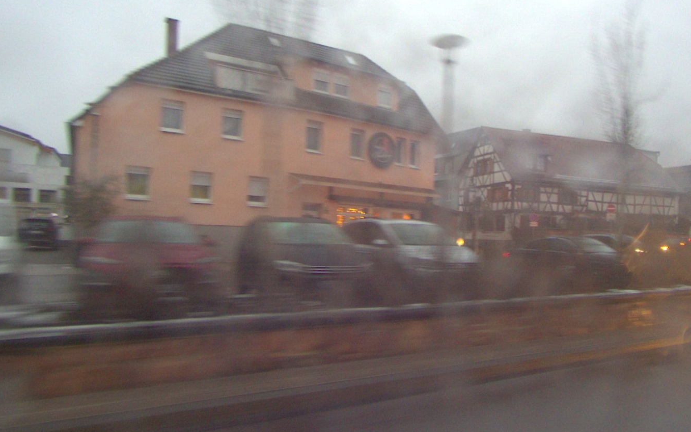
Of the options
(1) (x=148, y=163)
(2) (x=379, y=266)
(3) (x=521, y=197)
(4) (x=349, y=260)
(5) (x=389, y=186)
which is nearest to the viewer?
(2) (x=379, y=266)

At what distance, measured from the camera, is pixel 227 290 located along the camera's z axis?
6109 millimetres

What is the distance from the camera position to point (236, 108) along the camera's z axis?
22.0 meters

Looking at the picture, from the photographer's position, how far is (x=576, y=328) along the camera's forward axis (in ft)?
23.1

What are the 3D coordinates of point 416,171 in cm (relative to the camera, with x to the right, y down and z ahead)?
(377, -229, 2700)

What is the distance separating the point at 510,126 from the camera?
46.2 m

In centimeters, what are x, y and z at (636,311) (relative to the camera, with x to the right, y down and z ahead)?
(458, 144, 775)

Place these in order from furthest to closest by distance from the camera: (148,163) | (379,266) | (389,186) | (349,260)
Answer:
1. (389,186)
2. (148,163)
3. (349,260)
4. (379,266)

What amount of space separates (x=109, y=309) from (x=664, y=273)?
939 centimetres

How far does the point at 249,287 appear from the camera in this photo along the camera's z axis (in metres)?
5.79

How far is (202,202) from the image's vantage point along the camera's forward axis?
2105 centimetres

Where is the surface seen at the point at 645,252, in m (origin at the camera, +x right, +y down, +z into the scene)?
(5.53, 0.64, 9.11)

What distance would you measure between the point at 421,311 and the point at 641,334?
3.68 m

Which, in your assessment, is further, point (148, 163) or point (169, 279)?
point (148, 163)

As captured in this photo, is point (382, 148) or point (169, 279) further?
point (382, 148)

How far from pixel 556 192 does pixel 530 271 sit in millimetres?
38103

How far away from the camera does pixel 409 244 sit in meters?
6.60

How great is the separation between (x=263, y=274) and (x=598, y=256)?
697 cm

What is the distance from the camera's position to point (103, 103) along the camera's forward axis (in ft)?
63.7

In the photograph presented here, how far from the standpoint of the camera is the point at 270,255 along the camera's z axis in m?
5.77

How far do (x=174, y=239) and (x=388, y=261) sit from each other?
2576mm

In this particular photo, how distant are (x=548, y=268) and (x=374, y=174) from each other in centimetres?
1804
